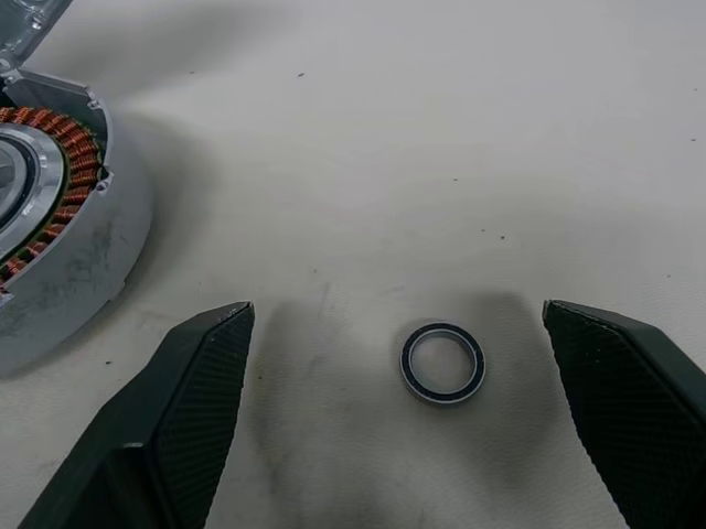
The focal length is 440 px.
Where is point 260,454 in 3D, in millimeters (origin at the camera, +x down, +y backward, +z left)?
(42, -94, 19)

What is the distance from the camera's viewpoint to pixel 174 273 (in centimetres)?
12.0

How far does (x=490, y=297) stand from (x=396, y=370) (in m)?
0.031

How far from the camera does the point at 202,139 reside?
0.473ft

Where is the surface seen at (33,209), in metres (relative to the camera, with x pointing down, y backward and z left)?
(-0.014, -0.108, 0.080)

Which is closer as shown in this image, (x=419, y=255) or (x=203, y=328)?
(x=203, y=328)

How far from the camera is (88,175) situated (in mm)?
114

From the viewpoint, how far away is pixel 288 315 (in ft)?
0.365

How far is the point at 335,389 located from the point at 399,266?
0.037m

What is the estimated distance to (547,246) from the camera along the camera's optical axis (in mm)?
116

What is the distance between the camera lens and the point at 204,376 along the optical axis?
6.9cm

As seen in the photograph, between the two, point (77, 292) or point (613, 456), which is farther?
point (77, 292)

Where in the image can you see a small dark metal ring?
(440, 362)

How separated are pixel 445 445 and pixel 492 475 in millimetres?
11

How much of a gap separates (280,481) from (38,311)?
67 mm

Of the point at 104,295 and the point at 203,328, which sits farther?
the point at 104,295

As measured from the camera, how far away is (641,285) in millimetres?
109

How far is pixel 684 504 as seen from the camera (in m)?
0.060
